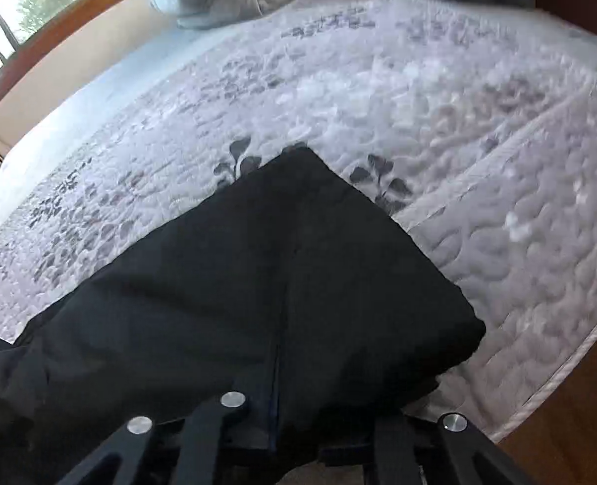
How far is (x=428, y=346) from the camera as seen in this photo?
0.289 feet

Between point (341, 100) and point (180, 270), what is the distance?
8.91 inches

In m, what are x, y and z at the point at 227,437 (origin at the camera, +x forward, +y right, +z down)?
(0.065, -0.018, 0.050)

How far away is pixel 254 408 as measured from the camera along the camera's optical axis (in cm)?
7.5

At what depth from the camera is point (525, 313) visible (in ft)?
0.46

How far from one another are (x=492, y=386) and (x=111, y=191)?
0.43 meters

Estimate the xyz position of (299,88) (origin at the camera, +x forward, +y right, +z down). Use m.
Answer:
(0.326, 0.002, -0.181)

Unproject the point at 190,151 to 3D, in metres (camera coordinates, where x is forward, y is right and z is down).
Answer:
(0.320, -0.121, -0.104)

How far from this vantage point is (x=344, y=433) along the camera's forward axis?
0.07 meters

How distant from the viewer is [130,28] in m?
1.29

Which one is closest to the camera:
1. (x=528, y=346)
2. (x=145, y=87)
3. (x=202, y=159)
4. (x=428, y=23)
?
(x=528, y=346)

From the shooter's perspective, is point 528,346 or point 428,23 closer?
point 528,346

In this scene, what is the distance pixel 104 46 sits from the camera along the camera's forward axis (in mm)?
1272

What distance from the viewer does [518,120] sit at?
0.21m

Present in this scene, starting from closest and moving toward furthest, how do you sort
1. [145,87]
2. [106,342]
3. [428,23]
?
[106,342] < [428,23] < [145,87]

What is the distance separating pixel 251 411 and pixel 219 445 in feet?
0.05

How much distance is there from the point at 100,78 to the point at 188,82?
3.108 feet

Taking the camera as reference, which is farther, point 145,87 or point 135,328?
point 145,87

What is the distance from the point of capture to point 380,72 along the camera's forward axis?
0.30 meters

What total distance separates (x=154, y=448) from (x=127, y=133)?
53.3cm

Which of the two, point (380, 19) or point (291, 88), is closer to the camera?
point (291, 88)

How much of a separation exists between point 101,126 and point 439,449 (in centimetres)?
75.1

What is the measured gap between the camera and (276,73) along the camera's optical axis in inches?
14.97
